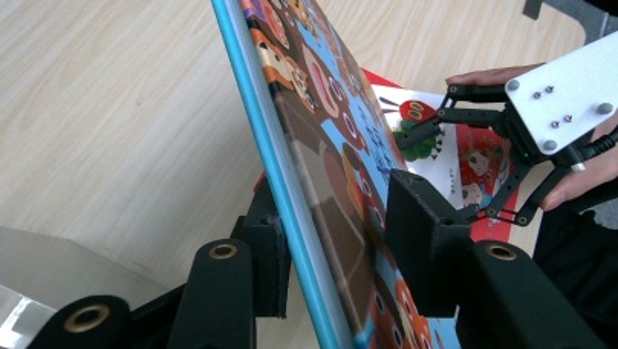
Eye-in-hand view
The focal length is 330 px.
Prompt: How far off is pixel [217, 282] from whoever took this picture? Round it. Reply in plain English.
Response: Pixel [217, 282] sits 6 centimetres from the camera.

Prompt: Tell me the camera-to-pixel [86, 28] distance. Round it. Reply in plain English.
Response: The distance between the lens and pixel [86, 28] is 34 centimetres.

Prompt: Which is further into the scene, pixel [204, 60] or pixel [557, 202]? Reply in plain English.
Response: Comparing how far pixel [204, 60] and pixel [557, 202] are from the camera, the farther is pixel [204, 60].

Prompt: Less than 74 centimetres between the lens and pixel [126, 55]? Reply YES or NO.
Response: YES

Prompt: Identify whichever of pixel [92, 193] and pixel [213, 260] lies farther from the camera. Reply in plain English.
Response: Comparing pixel [213, 260] and pixel [92, 193], the more distant object is pixel [92, 193].

